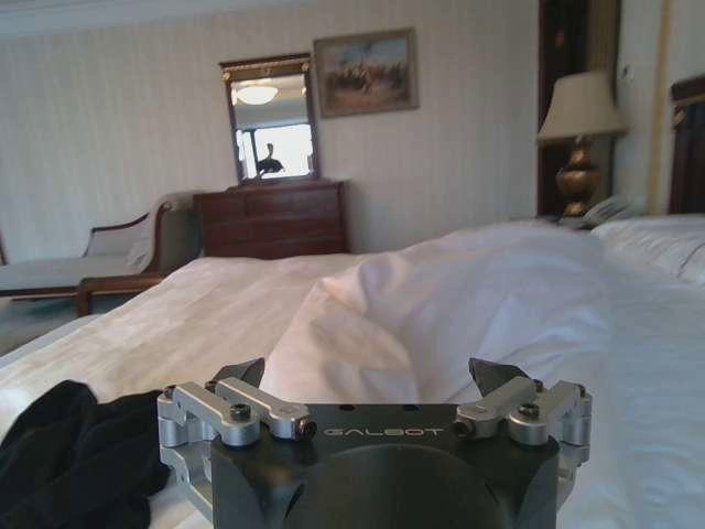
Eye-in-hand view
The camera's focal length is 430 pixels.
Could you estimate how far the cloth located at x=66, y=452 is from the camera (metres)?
0.50 m
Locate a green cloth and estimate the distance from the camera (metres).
not in view
